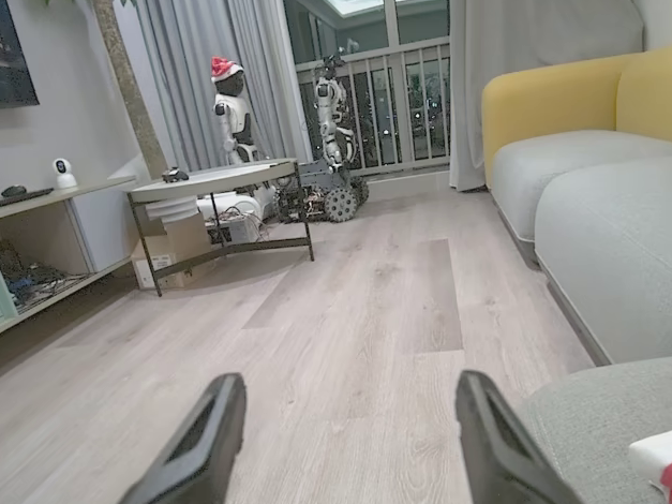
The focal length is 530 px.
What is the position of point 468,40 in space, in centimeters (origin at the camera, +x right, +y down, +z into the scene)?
(81.7, -128.8, 341.4)

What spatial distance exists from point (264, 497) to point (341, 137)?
2.72m

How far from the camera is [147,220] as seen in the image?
8.125 feet

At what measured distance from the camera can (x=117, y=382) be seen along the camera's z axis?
1.57 m

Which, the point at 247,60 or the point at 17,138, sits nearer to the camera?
the point at 17,138

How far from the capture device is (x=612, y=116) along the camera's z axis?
262.6 cm

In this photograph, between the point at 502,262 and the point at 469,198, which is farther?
the point at 469,198

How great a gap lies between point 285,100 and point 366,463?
10.385ft

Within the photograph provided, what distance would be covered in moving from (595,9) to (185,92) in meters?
2.55

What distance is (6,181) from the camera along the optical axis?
2284 millimetres

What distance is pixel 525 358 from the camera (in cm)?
126.1

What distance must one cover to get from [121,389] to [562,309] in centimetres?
126.9

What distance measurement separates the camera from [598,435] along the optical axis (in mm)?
410

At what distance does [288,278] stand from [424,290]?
2.216 ft

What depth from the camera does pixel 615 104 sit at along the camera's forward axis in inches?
102.94

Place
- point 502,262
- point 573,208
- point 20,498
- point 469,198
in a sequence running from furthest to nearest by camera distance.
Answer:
point 469,198, point 502,262, point 573,208, point 20,498

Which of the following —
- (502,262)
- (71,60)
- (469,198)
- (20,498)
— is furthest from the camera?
(469,198)

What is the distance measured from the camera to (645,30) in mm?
2975

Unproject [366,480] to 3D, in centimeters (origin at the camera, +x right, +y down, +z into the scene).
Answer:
(5.4, 41.7, 93.5)

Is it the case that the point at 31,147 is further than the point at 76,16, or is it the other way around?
the point at 76,16

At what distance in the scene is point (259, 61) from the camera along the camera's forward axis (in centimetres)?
373.4

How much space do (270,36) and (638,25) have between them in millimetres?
2213

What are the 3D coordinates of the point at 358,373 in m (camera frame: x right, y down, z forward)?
(0.057, 0.316, 1.349)
